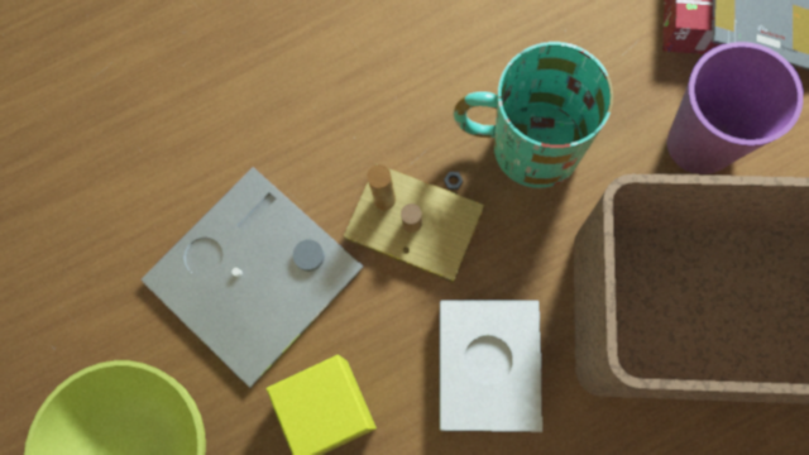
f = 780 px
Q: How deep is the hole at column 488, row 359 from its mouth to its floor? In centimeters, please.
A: about 0.6 centimeters
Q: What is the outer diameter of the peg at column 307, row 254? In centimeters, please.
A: about 2.3 centimeters
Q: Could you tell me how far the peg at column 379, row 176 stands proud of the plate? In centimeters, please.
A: about 5.8 centimeters
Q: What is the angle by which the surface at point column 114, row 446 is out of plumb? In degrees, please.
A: about 89°
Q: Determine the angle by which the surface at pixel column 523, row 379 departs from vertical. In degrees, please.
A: about 90°
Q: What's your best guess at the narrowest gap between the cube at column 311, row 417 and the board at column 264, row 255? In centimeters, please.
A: about 1.8 centimeters
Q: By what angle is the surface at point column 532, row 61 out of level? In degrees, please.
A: about 89°
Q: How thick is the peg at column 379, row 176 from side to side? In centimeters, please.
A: about 1.7 centimeters
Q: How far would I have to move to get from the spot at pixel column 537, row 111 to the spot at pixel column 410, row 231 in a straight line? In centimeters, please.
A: about 14.3 centimeters
